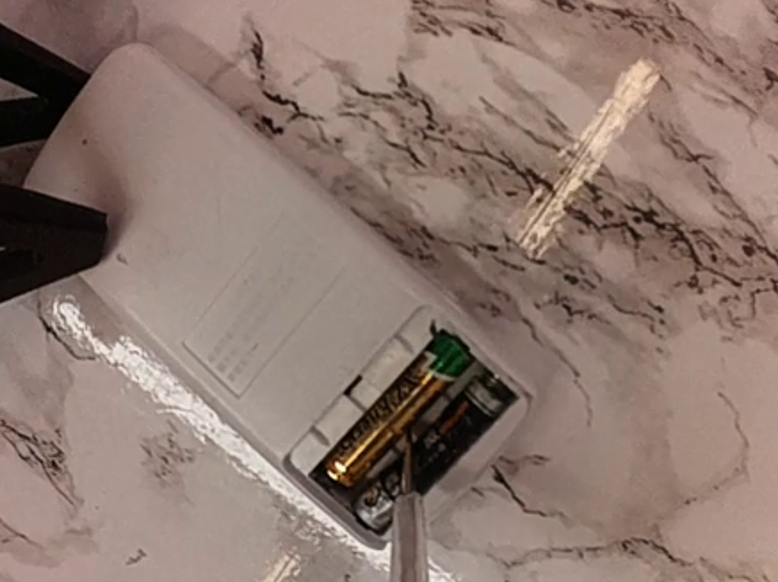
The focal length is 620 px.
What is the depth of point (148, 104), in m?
0.128
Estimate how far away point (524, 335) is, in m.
0.138
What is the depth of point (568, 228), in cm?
13.4
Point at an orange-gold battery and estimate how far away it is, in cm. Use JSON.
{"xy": [445, 360], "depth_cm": 12.7}
